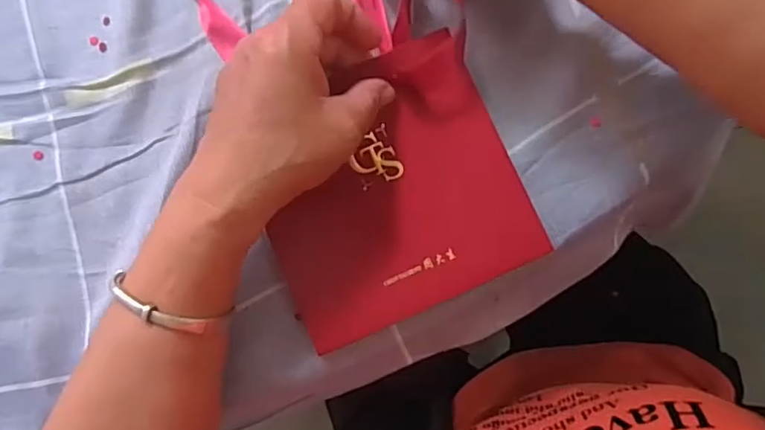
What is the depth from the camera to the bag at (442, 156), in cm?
31.9
